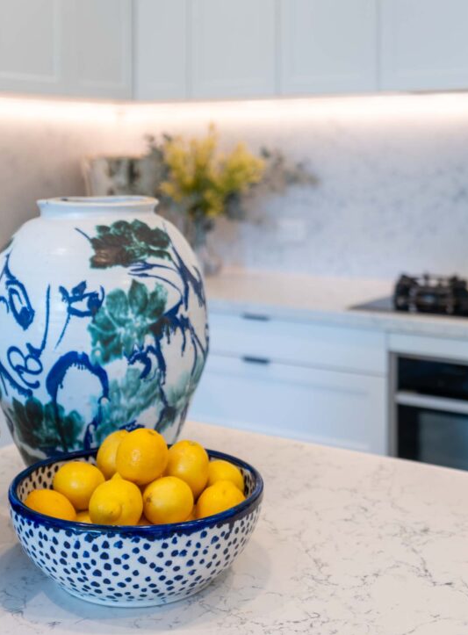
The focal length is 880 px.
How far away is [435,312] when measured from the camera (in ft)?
8.22

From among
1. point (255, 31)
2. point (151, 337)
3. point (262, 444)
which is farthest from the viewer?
point (255, 31)

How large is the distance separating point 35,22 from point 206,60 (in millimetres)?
609

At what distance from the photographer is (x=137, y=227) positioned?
108 cm

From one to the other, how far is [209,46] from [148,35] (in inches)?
11.5

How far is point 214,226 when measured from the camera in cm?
343

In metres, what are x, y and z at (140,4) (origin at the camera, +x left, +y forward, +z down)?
(0.35, 3.24, -1.18)

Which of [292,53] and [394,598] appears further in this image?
[292,53]

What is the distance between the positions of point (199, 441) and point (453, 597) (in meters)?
0.59

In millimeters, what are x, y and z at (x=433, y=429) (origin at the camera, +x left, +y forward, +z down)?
(-560, 2488, 312)

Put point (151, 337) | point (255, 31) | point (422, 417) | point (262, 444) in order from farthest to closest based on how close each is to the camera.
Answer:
point (255, 31)
point (422, 417)
point (262, 444)
point (151, 337)

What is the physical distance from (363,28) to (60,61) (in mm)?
1038

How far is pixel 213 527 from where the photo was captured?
808 millimetres

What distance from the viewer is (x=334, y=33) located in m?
2.80

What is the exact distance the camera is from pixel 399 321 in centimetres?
246

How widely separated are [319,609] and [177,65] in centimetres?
263

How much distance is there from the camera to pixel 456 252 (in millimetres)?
2996

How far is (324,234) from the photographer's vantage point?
3.28 m

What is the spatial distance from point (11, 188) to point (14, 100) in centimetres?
33

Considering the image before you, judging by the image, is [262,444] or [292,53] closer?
[262,444]

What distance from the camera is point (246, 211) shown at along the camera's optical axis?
3425 millimetres

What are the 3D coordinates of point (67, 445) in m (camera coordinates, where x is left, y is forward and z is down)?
(0.20, 1.05, 0.15)

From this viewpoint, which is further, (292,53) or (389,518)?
(292,53)
